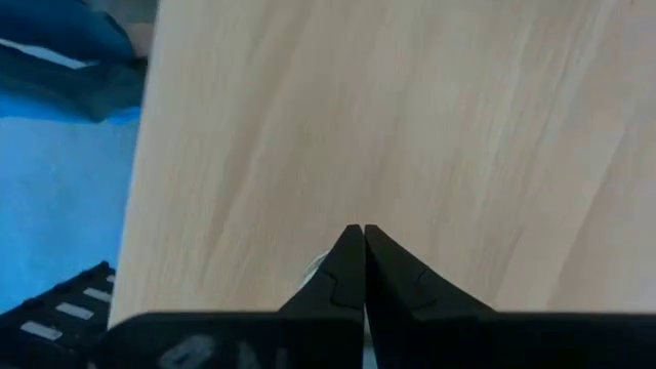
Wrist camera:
Q: So which is further, the surface at (71, 298) or the surface at (48, 28)? Use a full sentence.
A: For the surface at (71, 298) versus the surface at (48, 28), the deeper object is the surface at (48, 28).
Q: Can you tell how far the surface at (544, 114) is from the camera? Use a full sentence.
A: The surface at (544, 114) appears at a camera distance of 14.8 cm.
Q: the depth at the surface at (428, 278)? Use a full sentence.
A: Relative to the camera, the surface at (428, 278) sits at a depth of 6.8 cm.
Q: More than 30 cm between the camera and the surface at (398, 69)?
A: No.
Q: the depth at the surface at (552, 28)? Use a full sentence.
A: The distance from the camera to the surface at (552, 28) is 14.2 cm.
